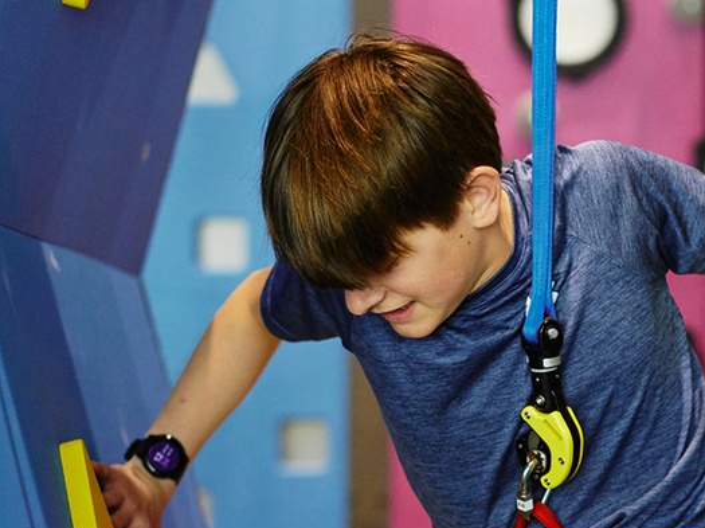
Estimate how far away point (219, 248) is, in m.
2.620
